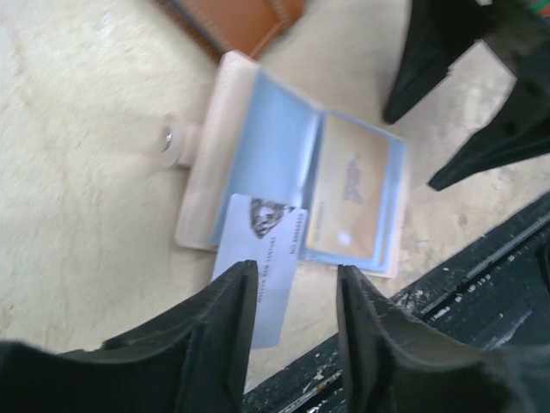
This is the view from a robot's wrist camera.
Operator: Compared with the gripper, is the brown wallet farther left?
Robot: Yes.
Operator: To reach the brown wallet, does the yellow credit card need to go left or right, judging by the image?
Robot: Left.
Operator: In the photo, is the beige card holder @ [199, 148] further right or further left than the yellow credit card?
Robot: Left.
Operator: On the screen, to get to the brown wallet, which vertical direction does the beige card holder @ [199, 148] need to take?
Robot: Up.
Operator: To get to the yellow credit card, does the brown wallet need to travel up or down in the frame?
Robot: Down.
